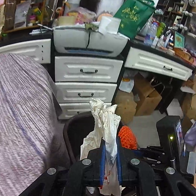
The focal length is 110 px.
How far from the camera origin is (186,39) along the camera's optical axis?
0.91 meters

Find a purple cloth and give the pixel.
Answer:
(8,125)

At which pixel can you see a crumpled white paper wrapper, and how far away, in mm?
(106, 123), 113 mm

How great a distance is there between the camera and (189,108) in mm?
1188

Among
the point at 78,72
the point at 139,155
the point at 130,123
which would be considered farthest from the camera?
the point at 130,123

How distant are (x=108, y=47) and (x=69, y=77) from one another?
306 mm

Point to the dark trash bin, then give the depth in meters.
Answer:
[73, 127], 0.386 meters

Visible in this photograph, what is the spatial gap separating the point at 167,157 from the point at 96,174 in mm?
127

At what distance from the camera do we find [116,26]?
21.08 inches

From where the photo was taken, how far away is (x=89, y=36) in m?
0.52

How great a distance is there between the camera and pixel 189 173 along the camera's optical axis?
9.0 cm

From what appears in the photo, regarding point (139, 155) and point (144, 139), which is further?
point (144, 139)

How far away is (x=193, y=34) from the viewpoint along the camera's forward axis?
0.79 meters

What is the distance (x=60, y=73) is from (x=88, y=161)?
0.68 metres

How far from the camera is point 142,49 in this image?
669 mm

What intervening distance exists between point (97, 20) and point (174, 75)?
82.9cm

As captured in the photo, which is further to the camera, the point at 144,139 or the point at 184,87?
the point at 184,87

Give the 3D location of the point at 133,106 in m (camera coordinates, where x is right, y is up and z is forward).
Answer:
(0.324, -0.074, 0.998)

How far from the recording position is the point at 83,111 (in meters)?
0.90

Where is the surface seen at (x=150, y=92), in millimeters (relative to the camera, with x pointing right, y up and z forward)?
(498, 58, 1007)
